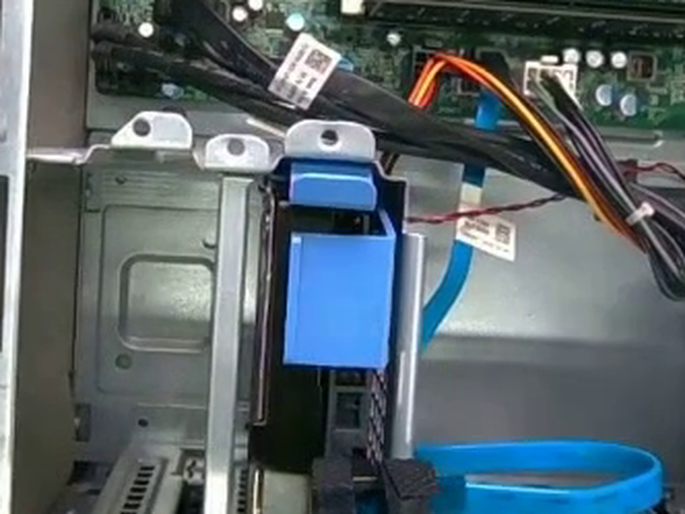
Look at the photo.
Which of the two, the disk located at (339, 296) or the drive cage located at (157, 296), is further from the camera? The drive cage
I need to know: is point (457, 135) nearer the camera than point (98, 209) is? Yes
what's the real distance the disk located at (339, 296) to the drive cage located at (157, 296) 168 millimeters
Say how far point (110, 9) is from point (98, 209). 76 millimeters
